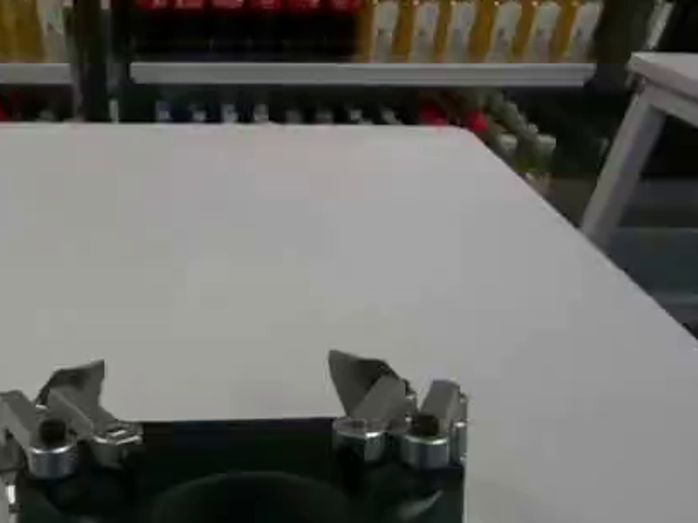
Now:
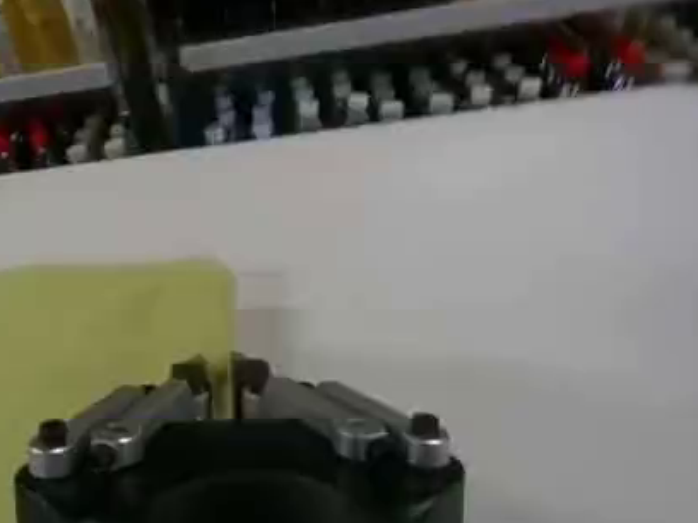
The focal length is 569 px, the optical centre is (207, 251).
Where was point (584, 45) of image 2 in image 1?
[448, 111]
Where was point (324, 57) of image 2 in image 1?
[249, 89]
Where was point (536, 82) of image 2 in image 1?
hidden
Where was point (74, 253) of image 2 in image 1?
[42, 175]
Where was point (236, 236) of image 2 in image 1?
[154, 177]
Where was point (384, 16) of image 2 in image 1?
[296, 63]
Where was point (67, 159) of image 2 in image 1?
hidden
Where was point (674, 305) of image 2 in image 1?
[394, 230]
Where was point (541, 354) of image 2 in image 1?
[316, 244]
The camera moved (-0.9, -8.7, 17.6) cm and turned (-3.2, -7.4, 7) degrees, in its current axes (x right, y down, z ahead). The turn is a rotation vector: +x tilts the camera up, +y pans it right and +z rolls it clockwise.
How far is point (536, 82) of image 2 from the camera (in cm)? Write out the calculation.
Same point in image 1: hidden, so can't triangulate
Estimated depth ~ 89.6 cm
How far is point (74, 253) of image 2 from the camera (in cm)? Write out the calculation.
Same point in image 1: (42, 175)
Lens distortion: small
Without the rotation = (42, 175) rotated by (3.2, 7.4, -7) degrees = (108, 161)
Disparity in y = 161 - 253 = -92 px
Pixels from centre = 161 - 251 = -90 px
Depth = (focal length * move down - pixels from centre * move ahead) / disparity = (569 * (-8.7) - (-90) * 17.6) / (-92) = (-4950.3 - (-1584)) / (-92) = -3366.3 / (-92) = 36.6 cm
